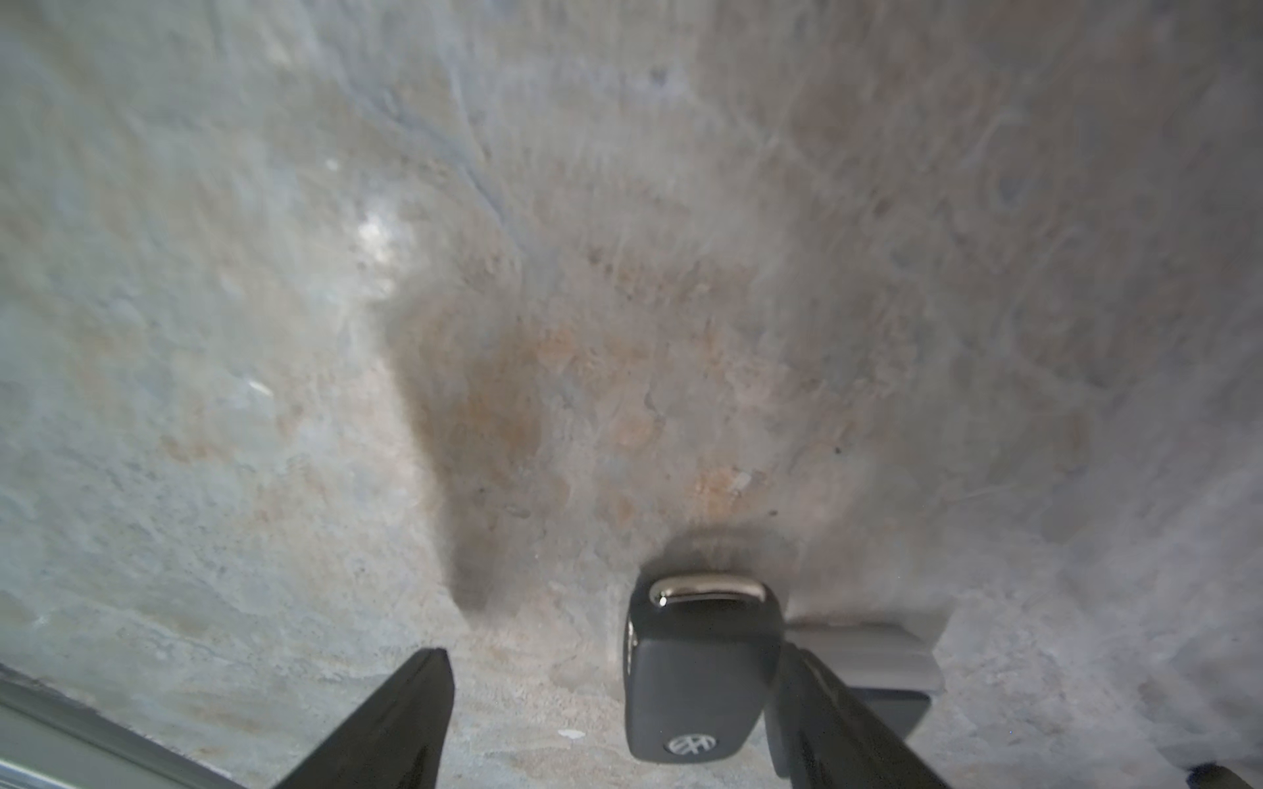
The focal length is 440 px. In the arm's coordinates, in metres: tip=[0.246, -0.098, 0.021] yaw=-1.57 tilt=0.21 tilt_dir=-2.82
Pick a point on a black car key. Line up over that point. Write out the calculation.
Black car key: pixel (704, 636)
Going straight down, the gripper lands at: (614, 663)
Gap right in the picture ≈ 0.016 m
Gap up in the picture ≈ 0.016 m
Picture right, in the arm's axes = (cos(yaw), sin(yaw)) = (cos(-1.57), sin(-1.57)) = (0.001, -1.000)
Picture up, in the arm's axes = (-sin(yaw), cos(yaw)) = (1.000, 0.001)
Move = gap right * picture right + gap up * picture up = 0.016 * (0.001, -1.000) + 0.016 * (1.000, 0.001) = (0.016, -0.016) m
New position = tip + move = (0.246, -0.098) + (0.016, -0.016) = (0.262, -0.114) m
Length of the move = sqrt(0.016^2 + (-0.016)^2) = 0.023 m
Already lined up (within 0.02 m)? 0.023 >= 0.02, so no
